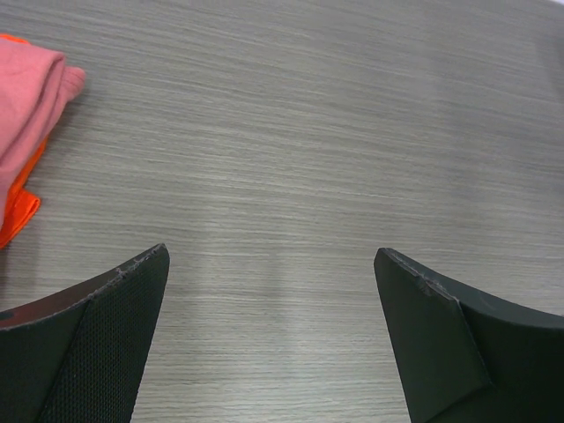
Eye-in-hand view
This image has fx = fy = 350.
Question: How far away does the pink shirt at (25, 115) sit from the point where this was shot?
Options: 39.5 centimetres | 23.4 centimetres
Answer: 23.4 centimetres

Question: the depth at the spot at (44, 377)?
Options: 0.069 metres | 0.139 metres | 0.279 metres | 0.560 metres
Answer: 0.069 metres

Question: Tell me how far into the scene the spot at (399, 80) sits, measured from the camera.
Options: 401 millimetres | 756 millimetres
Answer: 401 millimetres

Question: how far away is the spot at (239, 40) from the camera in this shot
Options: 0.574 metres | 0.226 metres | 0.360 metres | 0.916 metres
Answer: 0.360 metres

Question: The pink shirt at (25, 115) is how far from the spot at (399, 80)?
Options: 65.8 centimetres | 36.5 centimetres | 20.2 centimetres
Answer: 36.5 centimetres

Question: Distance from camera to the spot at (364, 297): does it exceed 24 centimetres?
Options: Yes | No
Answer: Yes

